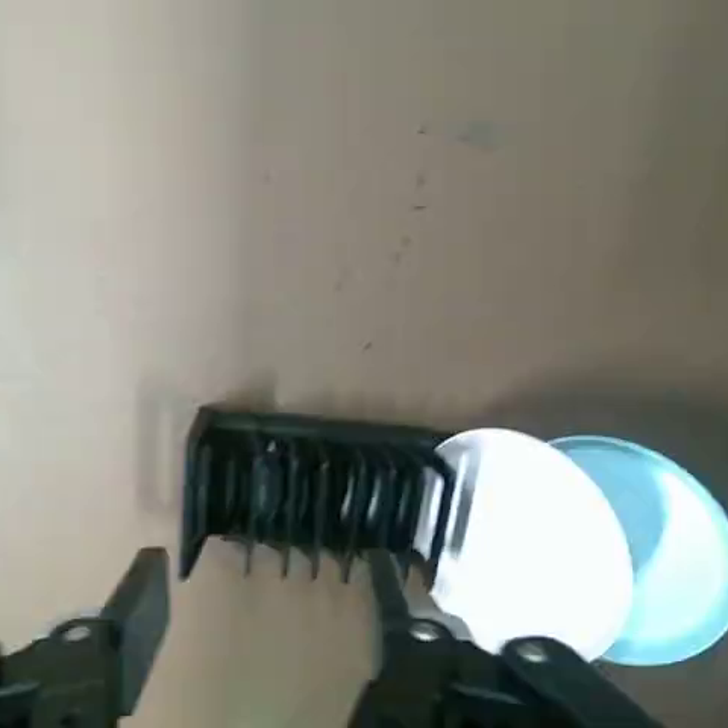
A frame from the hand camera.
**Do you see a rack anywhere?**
yes

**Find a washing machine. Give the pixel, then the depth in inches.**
I can't spot any washing machine.

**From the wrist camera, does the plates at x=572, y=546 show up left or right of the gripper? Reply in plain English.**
For alignment with the plates at x=572, y=546, the direction of travel is right.

